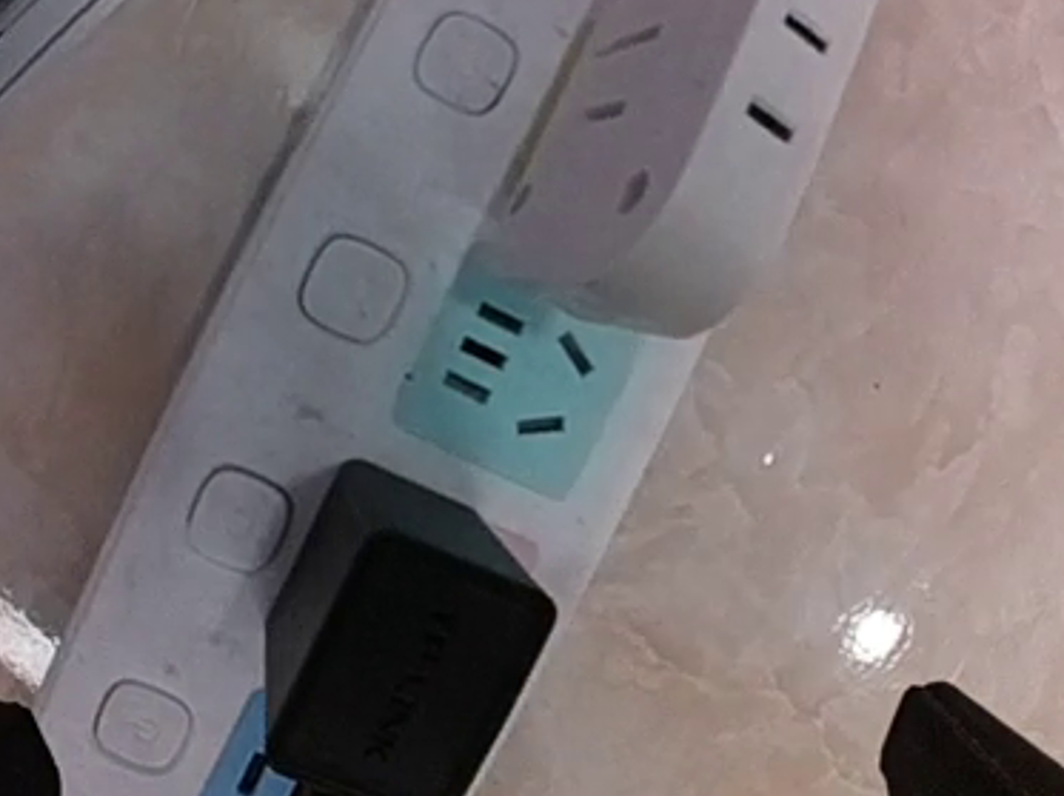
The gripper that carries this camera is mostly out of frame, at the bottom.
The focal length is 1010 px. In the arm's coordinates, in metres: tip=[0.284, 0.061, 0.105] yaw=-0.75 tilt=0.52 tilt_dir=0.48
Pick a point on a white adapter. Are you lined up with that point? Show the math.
White adapter: pixel (668, 161)
Where the gripper would land: (433, 689)
Gap right in the image ≈ 0.028 m
Gap up in the image ≈ 0.063 m
Image right, in the arm's axes = (cos(yaw), sin(yaw)) = (cos(-0.75), sin(-0.75)) = (0.732, -0.682)
Image up, in the arm's axes = (-sin(yaw), cos(yaw)) = (0.682, 0.732)
Move = gap right · image right + gap up · image up = 0.028 · (0.732, -0.682) + 0.063 · (0.682, 0.732) = (0.063, 0.027) m
New position = tip + move = (0.284, 0.061) + (0.063, 0.027) = (0.347, 0.088) m
Distance to move = √(0.063² + 0.027²) = 0.069 m
Lined up (within 0.02 m)? 0.069 ≥ 0.02, so no
